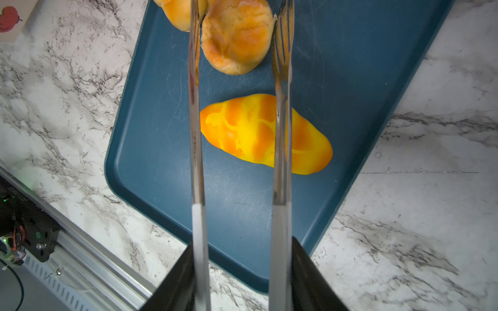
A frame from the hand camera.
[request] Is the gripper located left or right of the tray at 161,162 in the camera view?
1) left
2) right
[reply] 2
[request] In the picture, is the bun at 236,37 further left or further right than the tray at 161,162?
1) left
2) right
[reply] 2
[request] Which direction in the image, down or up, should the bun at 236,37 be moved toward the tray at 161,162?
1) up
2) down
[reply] 2
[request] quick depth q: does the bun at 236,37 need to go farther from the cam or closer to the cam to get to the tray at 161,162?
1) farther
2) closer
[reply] 1
